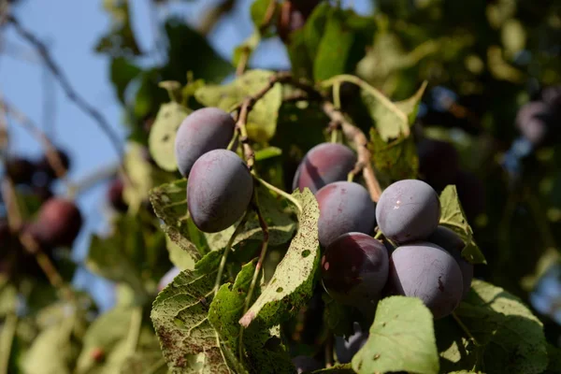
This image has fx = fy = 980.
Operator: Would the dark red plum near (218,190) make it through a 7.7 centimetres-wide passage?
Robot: Yes.
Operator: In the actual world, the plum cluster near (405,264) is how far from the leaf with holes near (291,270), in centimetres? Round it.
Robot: 5 centimetres.
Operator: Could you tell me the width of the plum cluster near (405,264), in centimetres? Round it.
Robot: 7 centimetres.
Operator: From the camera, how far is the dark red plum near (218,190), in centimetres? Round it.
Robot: 48 centimetres.
